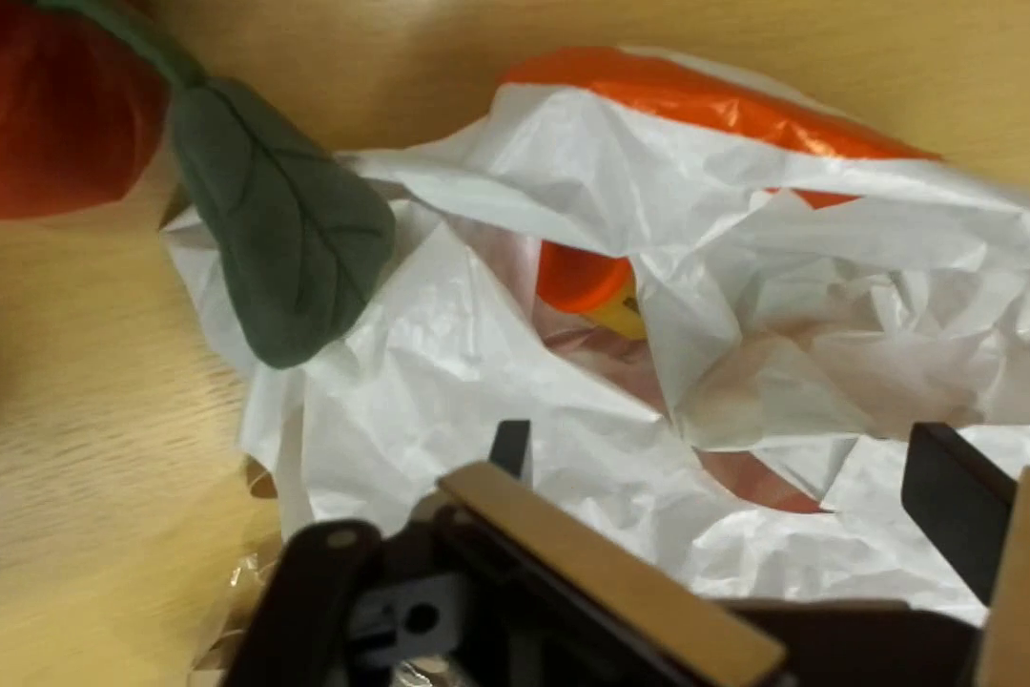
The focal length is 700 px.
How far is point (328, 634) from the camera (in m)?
0.083
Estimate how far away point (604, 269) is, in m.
0.285
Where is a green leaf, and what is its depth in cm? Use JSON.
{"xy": [296, 216], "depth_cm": 20.3}
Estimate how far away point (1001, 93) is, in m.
0.387
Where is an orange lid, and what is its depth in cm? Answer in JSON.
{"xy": [580, 280], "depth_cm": 29.2}
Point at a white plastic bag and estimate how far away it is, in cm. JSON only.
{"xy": [873, 294], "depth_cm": 29.4}
